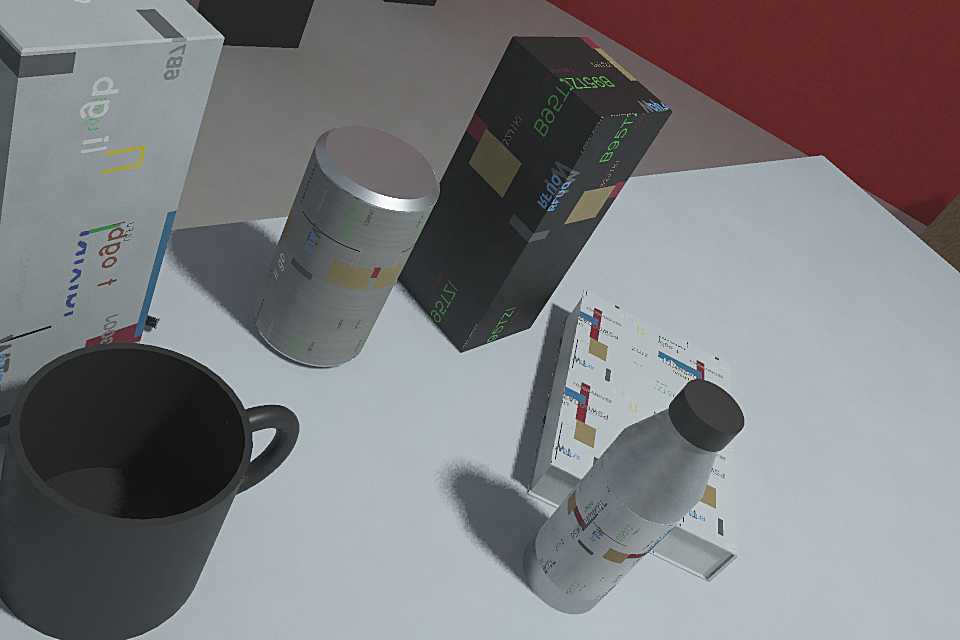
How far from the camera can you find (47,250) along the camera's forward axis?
12.74 inches

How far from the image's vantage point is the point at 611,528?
0.409 metres

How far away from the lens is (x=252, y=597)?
0.386 meters

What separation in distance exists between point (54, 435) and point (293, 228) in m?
0.152

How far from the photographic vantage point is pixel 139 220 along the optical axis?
34.9cm

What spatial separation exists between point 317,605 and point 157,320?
0.170 m

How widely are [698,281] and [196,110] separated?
0.519 metres

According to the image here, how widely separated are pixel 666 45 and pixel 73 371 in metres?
3.270

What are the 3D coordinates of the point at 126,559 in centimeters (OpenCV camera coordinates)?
(-12.2, 8.3, 30.8)

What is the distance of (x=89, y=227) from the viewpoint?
1.087ft

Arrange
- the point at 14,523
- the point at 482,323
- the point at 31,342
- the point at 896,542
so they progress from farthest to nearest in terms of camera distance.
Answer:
the point at 896,542, the point at 482,323, the point at 31,342, the point at 14,523

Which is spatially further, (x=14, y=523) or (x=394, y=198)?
(x=394, y=198)

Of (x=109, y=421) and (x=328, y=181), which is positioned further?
(x=328, y=181)

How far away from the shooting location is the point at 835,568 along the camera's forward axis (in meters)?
0.567

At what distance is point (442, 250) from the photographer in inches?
21.62

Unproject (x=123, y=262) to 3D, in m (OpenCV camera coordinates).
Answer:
(-0.144, -0.023, 0.360)

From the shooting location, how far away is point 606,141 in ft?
1.551
